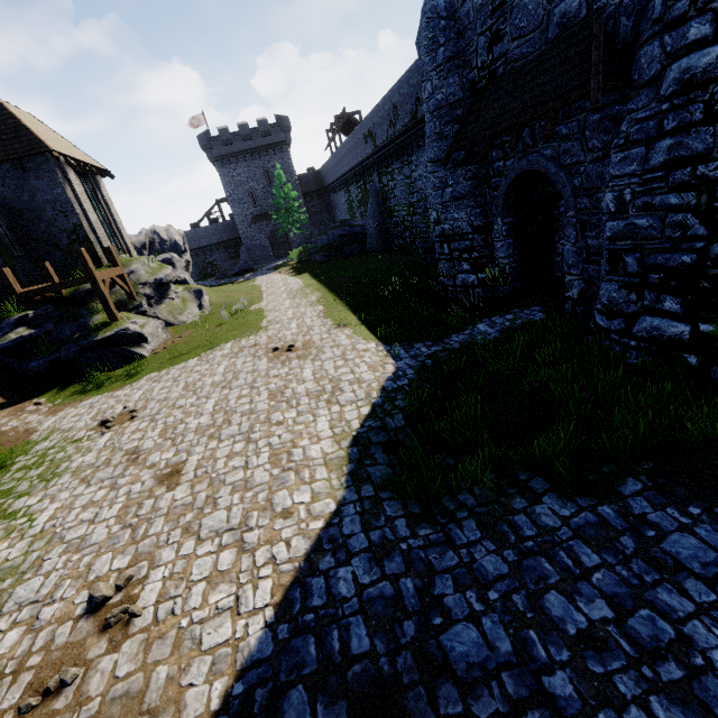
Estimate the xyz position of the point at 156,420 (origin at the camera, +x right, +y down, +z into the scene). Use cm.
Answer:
(-549, 166, 973)

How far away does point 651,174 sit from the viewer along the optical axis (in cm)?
638

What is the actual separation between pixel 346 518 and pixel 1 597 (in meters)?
5.20

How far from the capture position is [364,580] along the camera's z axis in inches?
170

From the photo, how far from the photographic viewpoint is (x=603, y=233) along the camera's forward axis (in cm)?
851

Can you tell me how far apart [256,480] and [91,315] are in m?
14.9

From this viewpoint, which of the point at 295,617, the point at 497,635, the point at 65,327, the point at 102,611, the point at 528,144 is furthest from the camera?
the point at 65,327

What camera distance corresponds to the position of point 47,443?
10.0 m

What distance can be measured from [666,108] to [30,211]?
25665 millimetres

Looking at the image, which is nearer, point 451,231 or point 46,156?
point 451,231

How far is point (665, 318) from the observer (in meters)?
6.77

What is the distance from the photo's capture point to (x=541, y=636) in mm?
3539

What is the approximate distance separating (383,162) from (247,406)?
26099mm

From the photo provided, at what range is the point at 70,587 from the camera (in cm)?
514

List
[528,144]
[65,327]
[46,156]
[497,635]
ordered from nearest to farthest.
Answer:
[497,635]
[528,144]
[65,327]
[46,156]

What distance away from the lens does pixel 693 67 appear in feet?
17.7

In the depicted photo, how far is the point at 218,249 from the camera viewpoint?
53.6 m

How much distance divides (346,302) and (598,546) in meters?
14.1

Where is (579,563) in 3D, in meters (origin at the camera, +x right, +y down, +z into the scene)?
(2.55, 2.37, 4.16)

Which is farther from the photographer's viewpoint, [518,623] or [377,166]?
[377,166]

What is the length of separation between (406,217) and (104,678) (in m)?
28.6

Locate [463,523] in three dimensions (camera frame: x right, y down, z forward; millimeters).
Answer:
(1466, 2296, 5016)

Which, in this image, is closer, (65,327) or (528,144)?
(528,144)
